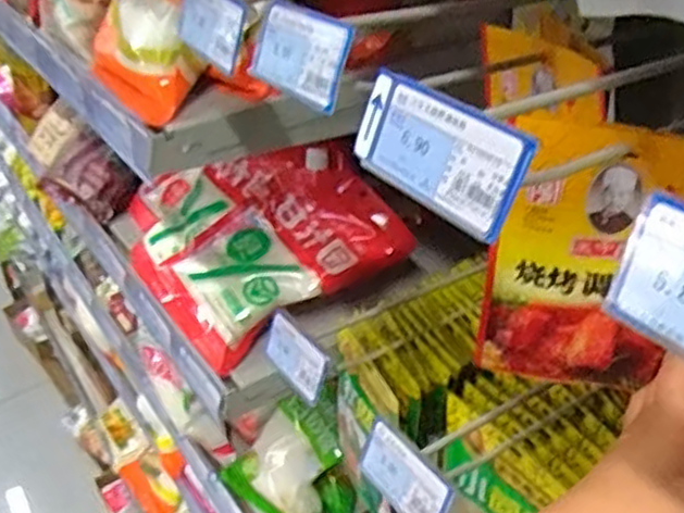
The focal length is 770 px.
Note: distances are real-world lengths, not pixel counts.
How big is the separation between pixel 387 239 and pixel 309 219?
0.268ft

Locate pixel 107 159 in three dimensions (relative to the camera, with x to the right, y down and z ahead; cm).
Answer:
(-29.7, -12.4, 99.8)

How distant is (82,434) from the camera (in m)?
2.006

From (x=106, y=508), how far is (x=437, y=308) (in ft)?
4.460

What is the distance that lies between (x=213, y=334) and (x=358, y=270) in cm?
14.8

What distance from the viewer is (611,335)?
1.372 feet

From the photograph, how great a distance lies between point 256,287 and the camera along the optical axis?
28.21 inches

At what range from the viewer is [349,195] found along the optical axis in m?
0.766

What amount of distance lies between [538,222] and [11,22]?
78.4 centimetres

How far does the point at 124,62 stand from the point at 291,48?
0.274m

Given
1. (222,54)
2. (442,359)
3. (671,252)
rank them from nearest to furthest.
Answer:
(671,252), (222,54), (442,359)

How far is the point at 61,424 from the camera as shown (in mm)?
2125

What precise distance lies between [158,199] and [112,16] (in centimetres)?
34.9

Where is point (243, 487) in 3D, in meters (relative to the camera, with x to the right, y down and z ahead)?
(-0.114, 0.270, 0.910)

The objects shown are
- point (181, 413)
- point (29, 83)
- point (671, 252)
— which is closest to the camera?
point (671, 252)

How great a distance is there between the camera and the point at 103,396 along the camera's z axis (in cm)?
192.7

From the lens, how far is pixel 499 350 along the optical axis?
45.3cm

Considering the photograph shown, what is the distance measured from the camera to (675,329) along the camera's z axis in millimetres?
217

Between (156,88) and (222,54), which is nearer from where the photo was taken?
(222,54)

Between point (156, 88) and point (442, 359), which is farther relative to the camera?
point (442, 359)

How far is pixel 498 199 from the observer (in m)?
0.271

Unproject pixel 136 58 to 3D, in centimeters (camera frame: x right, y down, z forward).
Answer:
(-15.4, -15.0, 58.8)

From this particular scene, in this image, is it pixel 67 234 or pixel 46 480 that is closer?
pixel 67 234
